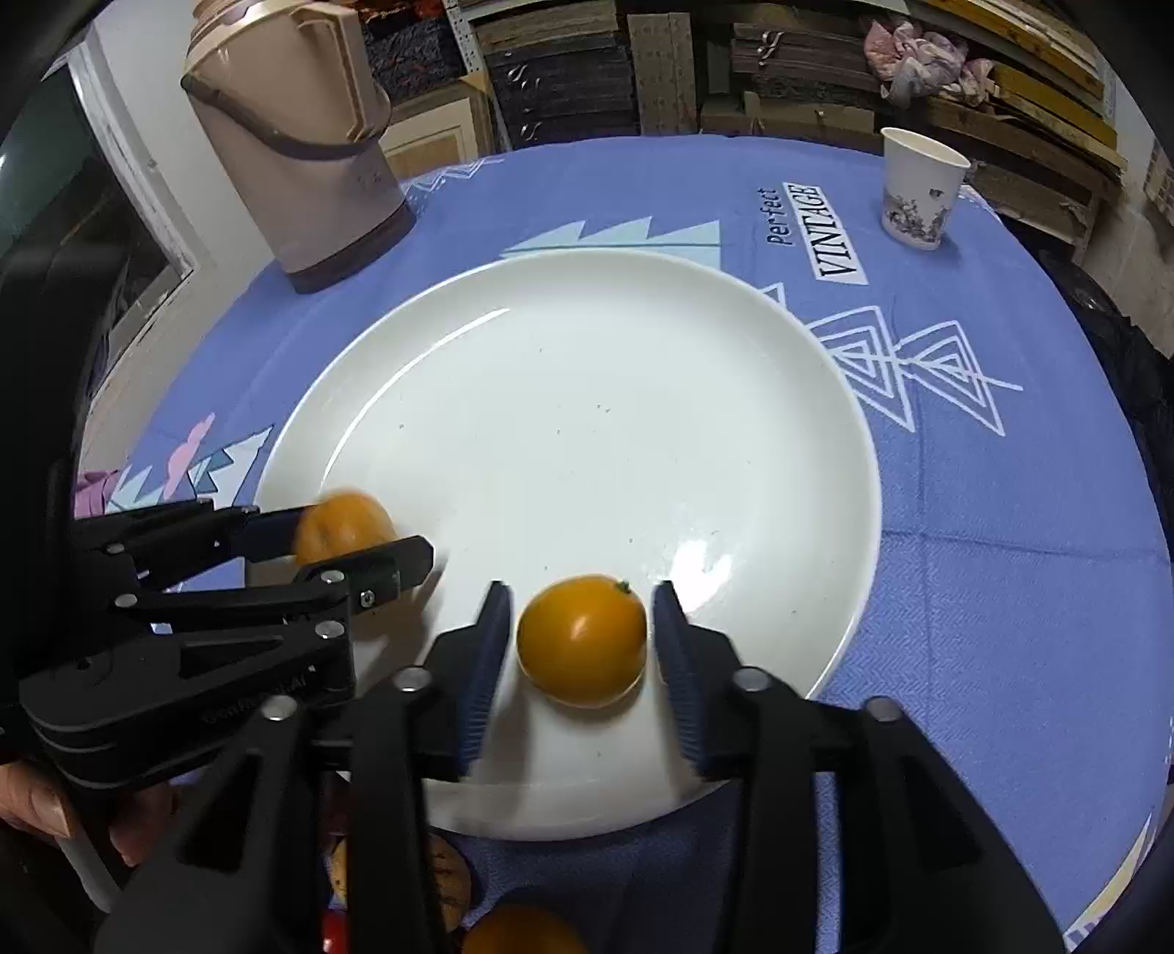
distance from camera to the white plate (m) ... 0.190
